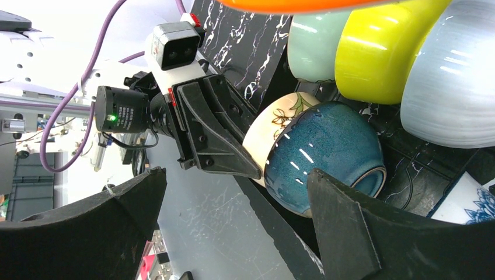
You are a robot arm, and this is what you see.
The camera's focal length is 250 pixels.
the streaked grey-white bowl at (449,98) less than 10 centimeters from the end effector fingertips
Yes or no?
no

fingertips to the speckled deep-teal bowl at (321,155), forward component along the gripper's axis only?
4.2 centimeters

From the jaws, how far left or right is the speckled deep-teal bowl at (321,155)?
right 6.8 centimeters

